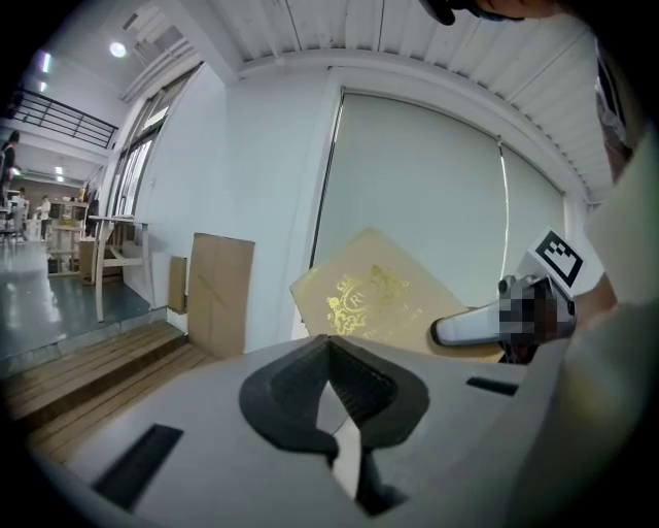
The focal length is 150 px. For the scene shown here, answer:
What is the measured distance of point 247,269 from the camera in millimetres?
986

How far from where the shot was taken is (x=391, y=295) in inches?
6.62

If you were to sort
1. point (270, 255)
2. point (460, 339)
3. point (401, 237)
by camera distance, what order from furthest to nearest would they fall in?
point (401, 237) → point (270, 255) → point (460, 339)

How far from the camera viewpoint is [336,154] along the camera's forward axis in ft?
3.618

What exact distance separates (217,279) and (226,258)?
17.8 cm

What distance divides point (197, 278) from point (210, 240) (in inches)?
13.02

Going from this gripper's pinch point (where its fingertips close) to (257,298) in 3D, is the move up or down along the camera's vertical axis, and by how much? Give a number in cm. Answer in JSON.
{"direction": "down", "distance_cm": 19.2}

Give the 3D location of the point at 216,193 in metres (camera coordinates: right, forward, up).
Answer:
(-0.873, 1.001, 0.543)

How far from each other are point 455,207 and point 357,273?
1388 mm

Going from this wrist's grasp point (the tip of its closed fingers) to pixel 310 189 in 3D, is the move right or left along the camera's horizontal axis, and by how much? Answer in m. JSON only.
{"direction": "left", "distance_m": 0.122}

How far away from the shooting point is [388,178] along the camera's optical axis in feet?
3.516

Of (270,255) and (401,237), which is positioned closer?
(270,255)

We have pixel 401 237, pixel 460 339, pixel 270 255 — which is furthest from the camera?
pixel 401 237

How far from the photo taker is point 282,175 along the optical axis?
953 mm

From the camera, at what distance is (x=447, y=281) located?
3.503ft

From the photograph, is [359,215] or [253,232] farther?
[359,215]

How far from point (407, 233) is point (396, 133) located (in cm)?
88.4

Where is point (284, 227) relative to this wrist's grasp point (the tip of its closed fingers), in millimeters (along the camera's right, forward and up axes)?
(-289, 853, 281)

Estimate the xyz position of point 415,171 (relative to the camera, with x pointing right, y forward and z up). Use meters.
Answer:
(0.696, 1.044, 0.729)

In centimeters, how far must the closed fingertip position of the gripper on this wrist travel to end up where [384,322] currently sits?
7.3

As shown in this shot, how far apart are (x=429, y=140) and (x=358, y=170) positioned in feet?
2.440

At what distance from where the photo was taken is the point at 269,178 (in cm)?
96.2

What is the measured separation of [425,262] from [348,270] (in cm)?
113.6

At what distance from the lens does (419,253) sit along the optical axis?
1.080 meters

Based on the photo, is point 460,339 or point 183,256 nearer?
point 460,339

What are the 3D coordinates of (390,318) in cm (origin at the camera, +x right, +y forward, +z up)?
(6.8, 15.8, -6.1)

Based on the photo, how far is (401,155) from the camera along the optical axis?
1046 millimetres
